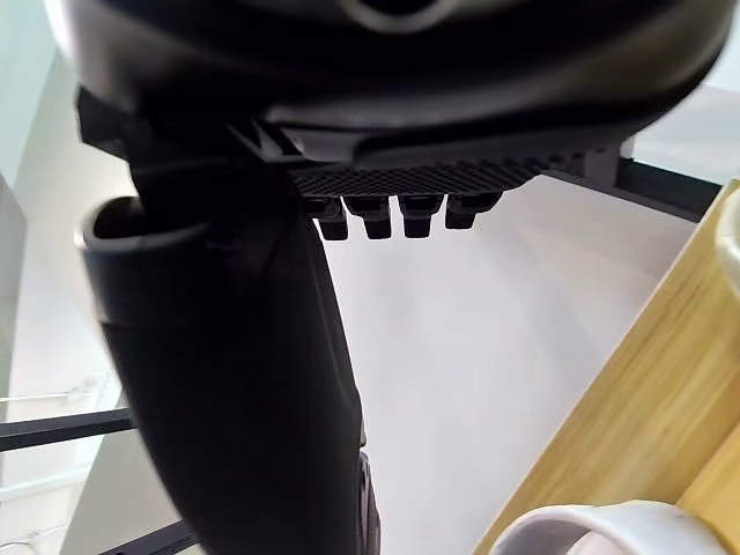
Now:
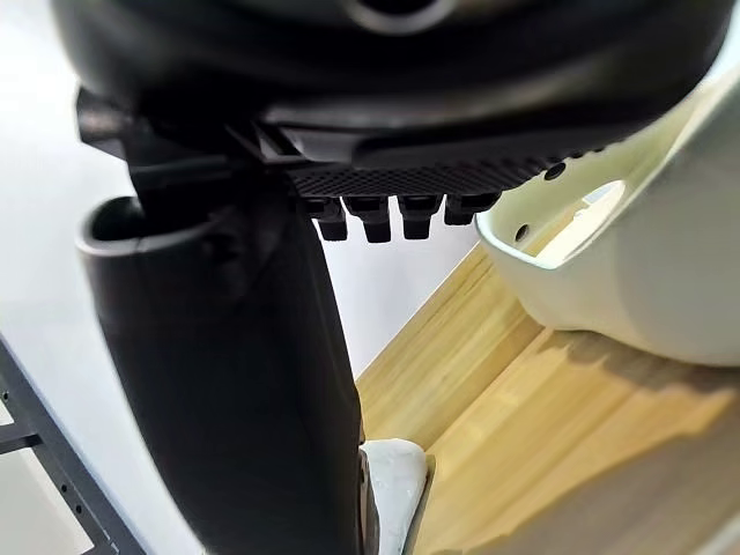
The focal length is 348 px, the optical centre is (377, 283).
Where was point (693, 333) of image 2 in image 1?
out of view
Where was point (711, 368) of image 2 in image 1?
out of view
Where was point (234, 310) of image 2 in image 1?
on the gripper
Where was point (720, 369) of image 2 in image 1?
out of view
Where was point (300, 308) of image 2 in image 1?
on the gripper
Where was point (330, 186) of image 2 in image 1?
on the gripper
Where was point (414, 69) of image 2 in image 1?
on the gripper
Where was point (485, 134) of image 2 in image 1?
on the gripper
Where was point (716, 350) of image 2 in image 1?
out of view
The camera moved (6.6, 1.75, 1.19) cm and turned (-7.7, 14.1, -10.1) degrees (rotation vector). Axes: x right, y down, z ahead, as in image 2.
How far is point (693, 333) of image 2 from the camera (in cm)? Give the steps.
Same point in image 1: out of view, so can't triangulate
Estimated depth ≈ 8.5 cm
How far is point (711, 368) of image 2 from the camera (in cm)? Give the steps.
Same point in image 1: out of view, so can't triangulate
Estimated depth ≈ 8.5 cm
